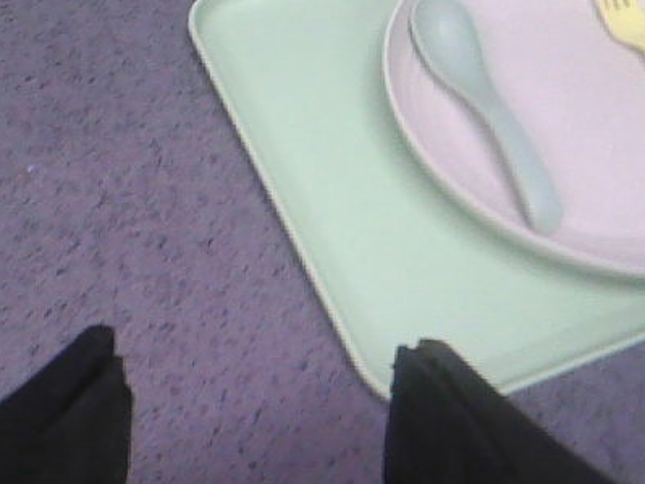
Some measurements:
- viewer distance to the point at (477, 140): 40 cm
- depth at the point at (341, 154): 39 cm
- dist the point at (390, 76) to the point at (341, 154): 4 cm
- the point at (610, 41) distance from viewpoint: 45 cm
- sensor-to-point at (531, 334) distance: 35 cm
